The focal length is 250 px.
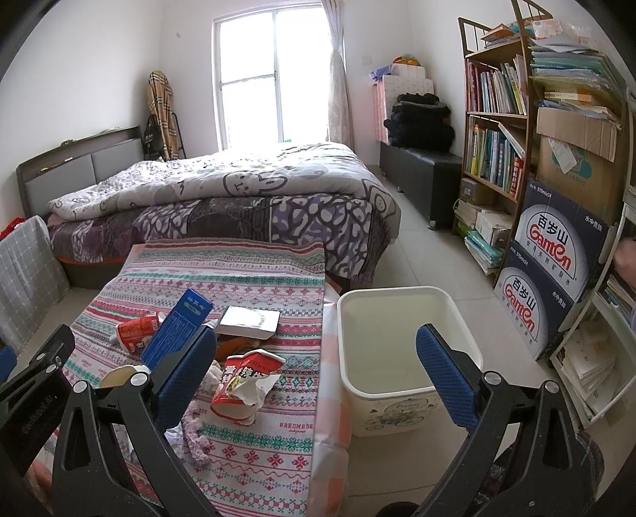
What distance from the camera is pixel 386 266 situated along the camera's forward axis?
3.275ft

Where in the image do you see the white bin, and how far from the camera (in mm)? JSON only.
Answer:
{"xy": [358, 318], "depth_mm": 470}

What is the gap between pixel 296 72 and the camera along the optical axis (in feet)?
6.737

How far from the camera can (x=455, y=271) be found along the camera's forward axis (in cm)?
94.2

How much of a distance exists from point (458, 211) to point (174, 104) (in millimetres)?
3110

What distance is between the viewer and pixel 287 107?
7.477 feet

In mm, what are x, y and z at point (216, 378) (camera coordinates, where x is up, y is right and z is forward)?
(-150, -129, 267)

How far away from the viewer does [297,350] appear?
1.138 ft

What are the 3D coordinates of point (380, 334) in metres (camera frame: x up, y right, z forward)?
(-0.155, 0.130, 0.486)

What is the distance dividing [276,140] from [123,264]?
222.9 cm

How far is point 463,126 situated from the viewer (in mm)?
1309

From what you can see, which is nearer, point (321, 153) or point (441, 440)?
point (441, 440)

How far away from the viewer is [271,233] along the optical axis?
650mm

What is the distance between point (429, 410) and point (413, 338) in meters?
0.181

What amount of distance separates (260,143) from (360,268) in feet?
7.929

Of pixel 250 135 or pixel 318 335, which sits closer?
pixel 318 335

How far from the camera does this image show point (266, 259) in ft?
1.891

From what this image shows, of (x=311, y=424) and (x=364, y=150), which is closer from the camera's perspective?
(x=311, y=424)
